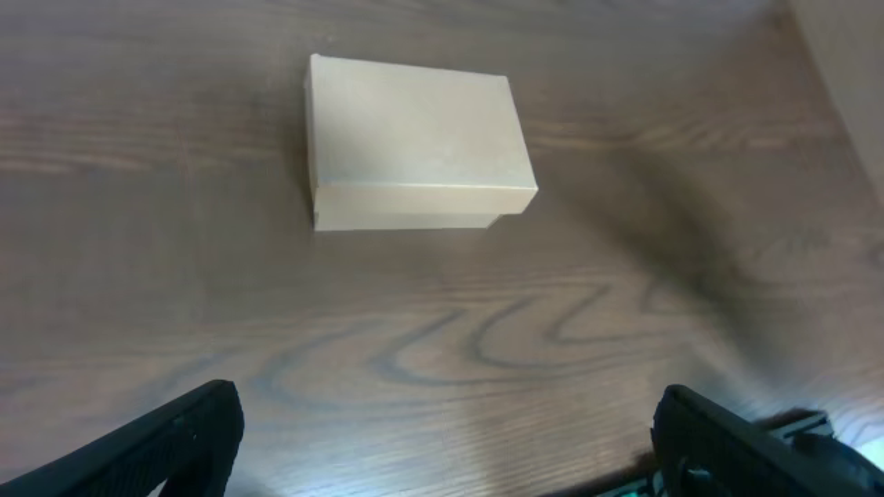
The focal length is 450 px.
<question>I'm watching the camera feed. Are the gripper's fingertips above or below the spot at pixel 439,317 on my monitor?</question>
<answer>The gripper's fingertips appear below the spot at pixel 439,317 in the photo.</answer>
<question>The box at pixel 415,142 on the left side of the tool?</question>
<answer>yes</answer>
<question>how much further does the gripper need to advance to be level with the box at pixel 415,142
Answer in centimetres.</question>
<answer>35.6cm along the approach axis.</answer>
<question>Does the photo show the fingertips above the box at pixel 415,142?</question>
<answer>No.</answer>
